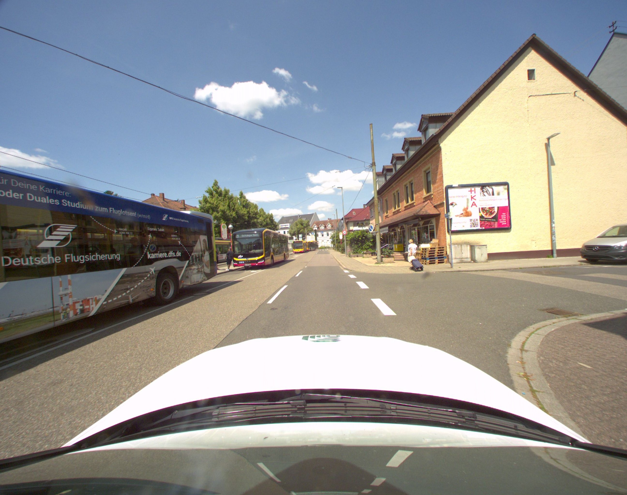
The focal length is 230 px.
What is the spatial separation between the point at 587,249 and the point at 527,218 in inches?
123

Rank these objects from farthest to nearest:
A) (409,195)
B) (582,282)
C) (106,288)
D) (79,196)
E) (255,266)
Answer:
1. (255,266)
2. (409,195)
3. (582,282)
4. (106,288)
5. (79,196)

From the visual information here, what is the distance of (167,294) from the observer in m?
7.17

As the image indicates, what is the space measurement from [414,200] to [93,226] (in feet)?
61.1

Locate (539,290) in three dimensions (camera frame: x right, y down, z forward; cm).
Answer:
(621, 124, 659)

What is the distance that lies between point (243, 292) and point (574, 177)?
19.8 meters

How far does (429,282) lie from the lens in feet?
27.9

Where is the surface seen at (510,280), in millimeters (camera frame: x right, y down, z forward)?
(6625, 1163, 8063)

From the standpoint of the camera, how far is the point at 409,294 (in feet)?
22.0

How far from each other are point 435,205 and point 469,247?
3.38m

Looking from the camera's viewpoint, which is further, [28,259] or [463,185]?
[463,185]

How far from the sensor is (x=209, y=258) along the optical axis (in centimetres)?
961

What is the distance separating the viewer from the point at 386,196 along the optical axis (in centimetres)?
2660

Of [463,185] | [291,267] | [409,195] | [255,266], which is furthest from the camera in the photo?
[255,266]

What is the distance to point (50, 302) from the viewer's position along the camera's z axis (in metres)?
3.99

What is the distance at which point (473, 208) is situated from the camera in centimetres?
1404

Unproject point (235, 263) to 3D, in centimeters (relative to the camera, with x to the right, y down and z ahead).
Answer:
(-638, 128, 1806)

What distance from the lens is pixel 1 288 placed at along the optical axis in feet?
11.3

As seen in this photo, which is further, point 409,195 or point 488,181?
point 409,195

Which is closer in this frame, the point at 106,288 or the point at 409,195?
the point at 106,288

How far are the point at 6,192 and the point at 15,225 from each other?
303 cm

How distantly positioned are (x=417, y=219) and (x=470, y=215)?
115 inches

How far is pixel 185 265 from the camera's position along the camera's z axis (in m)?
7.92
